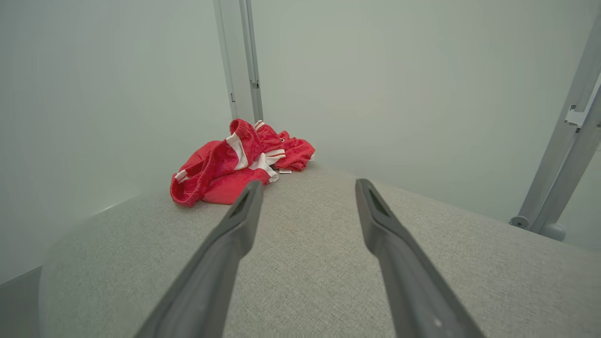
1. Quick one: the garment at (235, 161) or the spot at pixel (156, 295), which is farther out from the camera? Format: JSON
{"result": "garment at (235, 161)"}
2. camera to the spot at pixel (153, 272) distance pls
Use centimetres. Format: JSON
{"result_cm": 27.8}
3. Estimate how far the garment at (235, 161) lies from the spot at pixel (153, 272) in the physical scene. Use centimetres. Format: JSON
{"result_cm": 19.7}
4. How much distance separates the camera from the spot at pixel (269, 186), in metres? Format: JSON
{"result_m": 0.439}
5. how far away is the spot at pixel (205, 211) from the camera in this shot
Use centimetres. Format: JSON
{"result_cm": 37.8}
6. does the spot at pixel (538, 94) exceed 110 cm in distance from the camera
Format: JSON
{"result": false}
